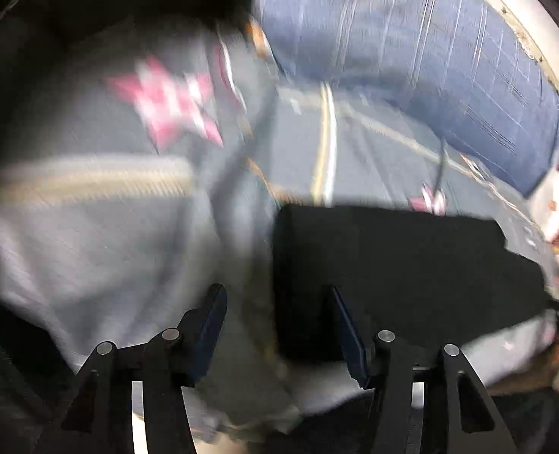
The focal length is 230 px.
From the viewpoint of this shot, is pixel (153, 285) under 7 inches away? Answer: Yes
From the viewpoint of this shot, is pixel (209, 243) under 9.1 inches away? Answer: Yes
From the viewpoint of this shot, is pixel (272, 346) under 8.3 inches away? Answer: Yes
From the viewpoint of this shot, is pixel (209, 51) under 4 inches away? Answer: No
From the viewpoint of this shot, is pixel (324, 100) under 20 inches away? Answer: Yes
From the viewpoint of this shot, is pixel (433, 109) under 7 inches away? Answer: No
